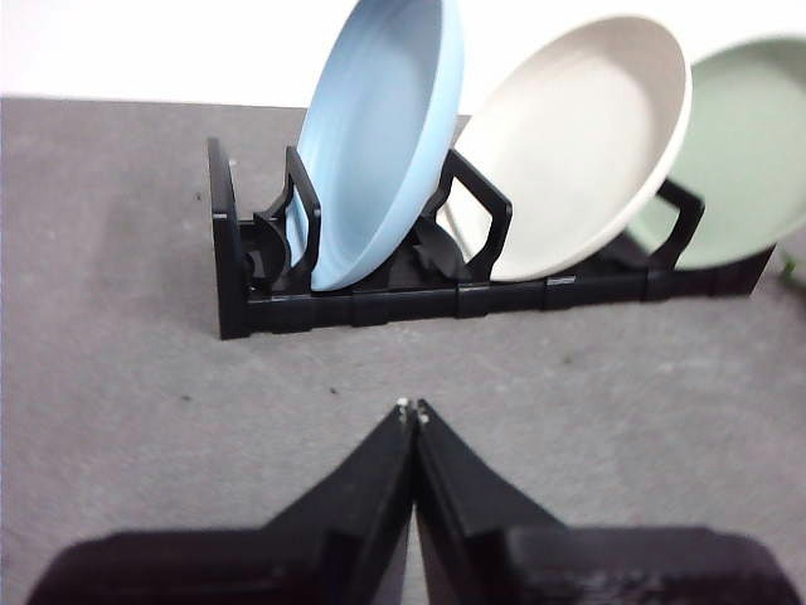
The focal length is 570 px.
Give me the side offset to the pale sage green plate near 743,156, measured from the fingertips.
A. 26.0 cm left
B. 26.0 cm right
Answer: B. 26.0 cm right
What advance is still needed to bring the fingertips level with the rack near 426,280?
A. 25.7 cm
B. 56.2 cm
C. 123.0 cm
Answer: A. 25.7 cm
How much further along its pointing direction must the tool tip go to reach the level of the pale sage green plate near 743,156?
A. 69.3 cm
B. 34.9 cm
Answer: B. 34.9 cm
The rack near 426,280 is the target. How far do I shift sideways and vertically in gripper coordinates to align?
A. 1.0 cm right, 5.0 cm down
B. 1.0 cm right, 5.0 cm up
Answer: A. 1.0 cm right, 5.0 cm down
